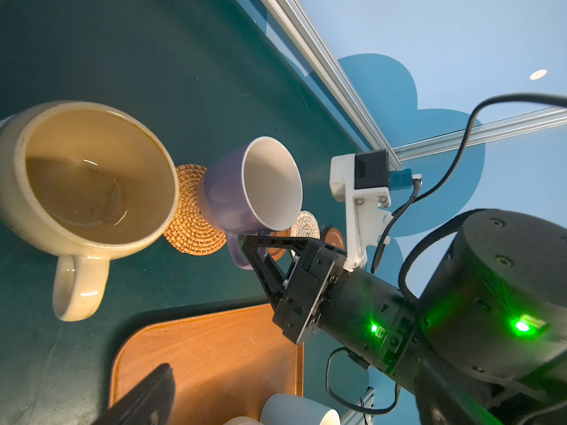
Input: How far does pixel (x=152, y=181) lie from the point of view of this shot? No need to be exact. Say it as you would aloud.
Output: two hundred four millimetres
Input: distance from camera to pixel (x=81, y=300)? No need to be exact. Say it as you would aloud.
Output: one hundred fifty millimetres
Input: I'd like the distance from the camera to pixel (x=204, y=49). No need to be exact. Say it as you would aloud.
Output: three hundred thirty-four millimetres
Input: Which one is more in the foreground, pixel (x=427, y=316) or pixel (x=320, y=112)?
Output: pixel (x=427, y=316)
